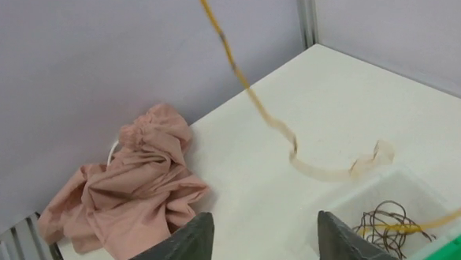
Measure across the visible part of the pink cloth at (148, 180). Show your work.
Actual span ≈ 27.5 cm
Edges: (76, 250), (191, 139)
Apparent span = √((191 − 76)² + (250 − 139)²) = 160 px
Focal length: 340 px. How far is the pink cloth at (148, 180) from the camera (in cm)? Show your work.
Depth = focal length × actual span / apparent span = 340 × 27.5 / 160 = 58.4 cm
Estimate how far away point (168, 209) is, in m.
0.556
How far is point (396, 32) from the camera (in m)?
0.667
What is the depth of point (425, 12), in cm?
59.9
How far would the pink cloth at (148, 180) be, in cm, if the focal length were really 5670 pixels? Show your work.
Depth = focal length × actual span / apparent span = 5670 × 27.5 / 160 = 974.5 cm
